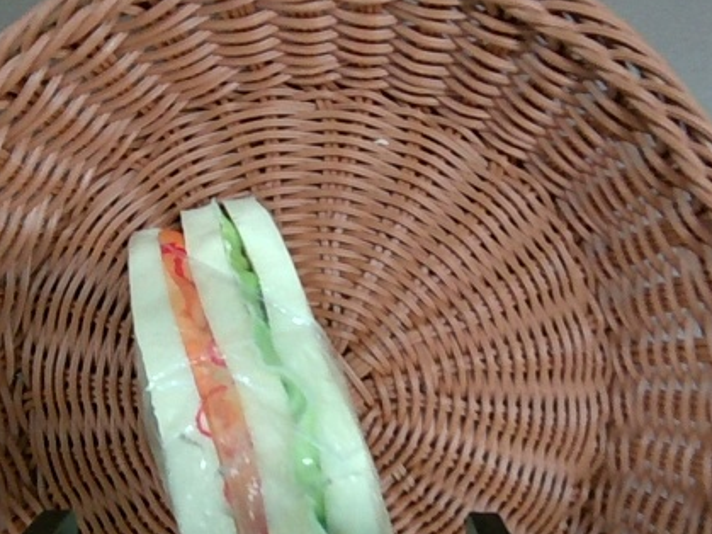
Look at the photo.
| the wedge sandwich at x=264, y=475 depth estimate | 15 cm |
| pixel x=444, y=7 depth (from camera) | 20 cm |
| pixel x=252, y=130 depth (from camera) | 23 cm |
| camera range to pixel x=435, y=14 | 21 cm |
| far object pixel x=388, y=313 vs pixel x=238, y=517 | Pixel x=388, y=313 |
